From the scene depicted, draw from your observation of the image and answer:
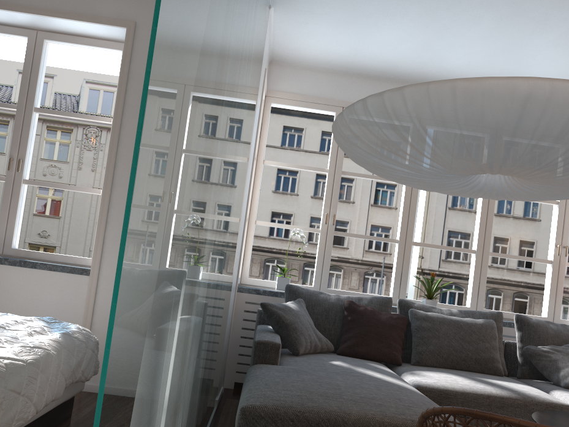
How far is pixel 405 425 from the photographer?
83.0 inches

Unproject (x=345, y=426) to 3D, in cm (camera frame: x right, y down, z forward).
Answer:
(24, 84, 208)

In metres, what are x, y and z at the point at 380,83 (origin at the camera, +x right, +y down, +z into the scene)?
(0.85, -1.14, 4.86)

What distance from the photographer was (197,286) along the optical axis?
1.79m

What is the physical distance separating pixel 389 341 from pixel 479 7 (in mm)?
2266

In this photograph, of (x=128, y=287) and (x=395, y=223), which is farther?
(x=395, y=223)

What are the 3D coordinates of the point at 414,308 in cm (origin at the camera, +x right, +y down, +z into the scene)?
(98, 72, 404)

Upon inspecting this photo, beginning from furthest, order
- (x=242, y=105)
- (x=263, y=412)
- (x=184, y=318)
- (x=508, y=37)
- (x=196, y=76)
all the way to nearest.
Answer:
(x=508, y=37) > (x=242, y=105) > (x=263, y=412) > (x=184, y=318) > (x=196, y=76)

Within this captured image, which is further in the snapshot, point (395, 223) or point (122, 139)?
point (395, 223)

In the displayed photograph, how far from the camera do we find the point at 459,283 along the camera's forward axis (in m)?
52.0

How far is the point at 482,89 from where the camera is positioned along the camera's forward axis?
176 centimetres

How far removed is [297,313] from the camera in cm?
364

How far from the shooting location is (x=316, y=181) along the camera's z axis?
202 feet

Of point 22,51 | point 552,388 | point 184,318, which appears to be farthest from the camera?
point 22,51

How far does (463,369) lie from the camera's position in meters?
3.72

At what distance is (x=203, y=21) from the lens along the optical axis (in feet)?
4.27

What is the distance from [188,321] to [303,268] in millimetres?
59063

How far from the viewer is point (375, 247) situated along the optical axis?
58.2 m

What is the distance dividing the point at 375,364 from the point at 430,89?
7.10 feet

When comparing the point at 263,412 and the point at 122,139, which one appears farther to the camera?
the point at 122,139

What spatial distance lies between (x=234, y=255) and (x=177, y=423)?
1.81m

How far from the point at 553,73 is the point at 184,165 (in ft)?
13.0

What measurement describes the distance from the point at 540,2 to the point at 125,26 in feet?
8.84
